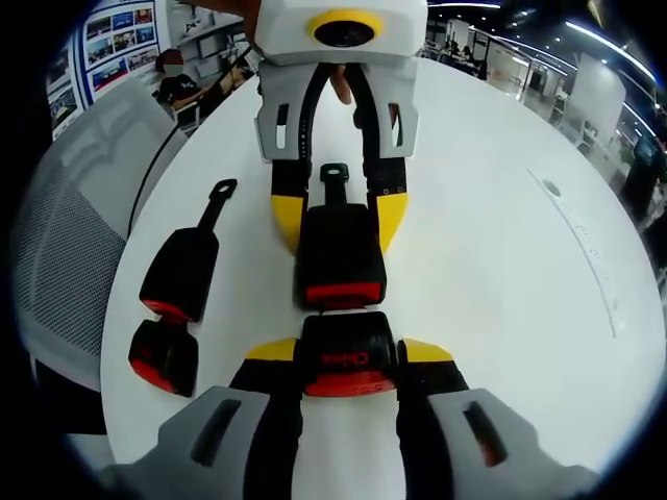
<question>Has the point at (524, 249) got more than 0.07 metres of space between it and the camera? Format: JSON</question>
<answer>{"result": true}</answer>
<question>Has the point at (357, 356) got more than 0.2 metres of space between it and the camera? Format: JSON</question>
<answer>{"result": false}</answer>
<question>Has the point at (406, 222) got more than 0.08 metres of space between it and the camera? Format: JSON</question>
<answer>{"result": true}</answer>
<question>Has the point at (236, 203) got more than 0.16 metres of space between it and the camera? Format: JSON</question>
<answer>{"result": true}</answer>
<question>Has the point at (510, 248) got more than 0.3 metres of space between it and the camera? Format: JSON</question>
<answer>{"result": false}</answer>
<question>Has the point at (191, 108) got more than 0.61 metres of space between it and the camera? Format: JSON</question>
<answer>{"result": true}</answer>
